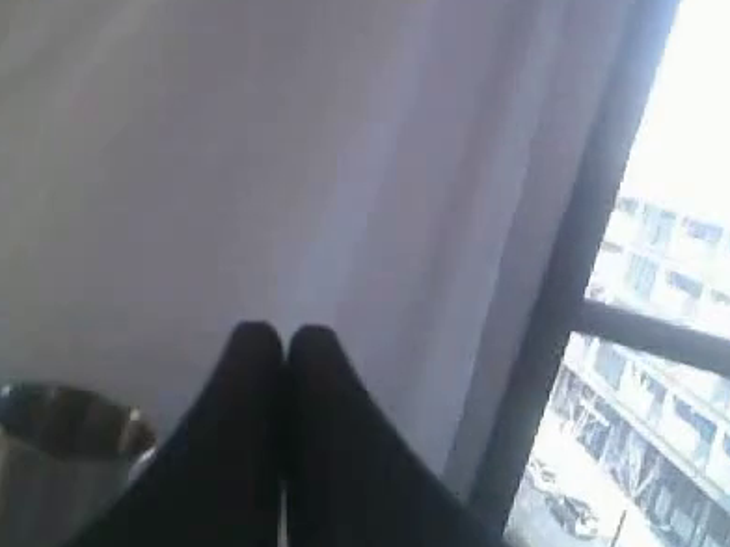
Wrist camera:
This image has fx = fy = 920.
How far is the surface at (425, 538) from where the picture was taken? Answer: I'd say 74 mm.
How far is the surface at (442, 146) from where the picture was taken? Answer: I'd say 783 mm.
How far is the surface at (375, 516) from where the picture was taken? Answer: I'd say 77 mm.
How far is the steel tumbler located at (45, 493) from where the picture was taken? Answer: I'd say 429 mm.
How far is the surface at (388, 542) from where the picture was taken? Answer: I'd say 73 mm.
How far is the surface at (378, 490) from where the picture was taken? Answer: I'd say 81 mm.
